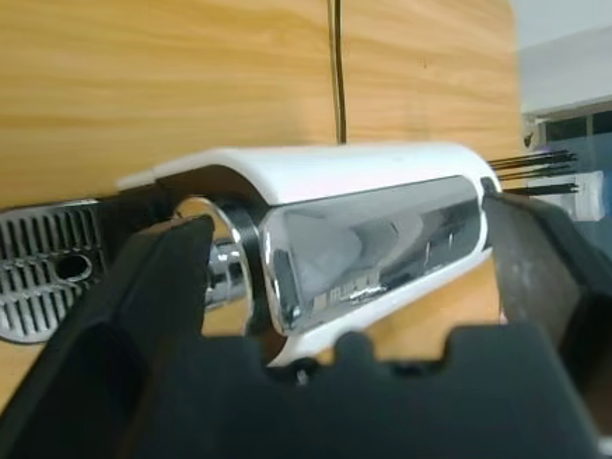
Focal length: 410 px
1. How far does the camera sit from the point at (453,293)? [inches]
26.6 inches
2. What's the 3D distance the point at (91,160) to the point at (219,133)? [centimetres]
11.0 centimetres
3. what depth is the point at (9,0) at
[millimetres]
280 millimetres
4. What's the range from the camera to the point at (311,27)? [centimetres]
46.1 centimetres
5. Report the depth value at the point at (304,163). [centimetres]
18.1 centimetres
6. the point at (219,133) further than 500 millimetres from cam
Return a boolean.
false
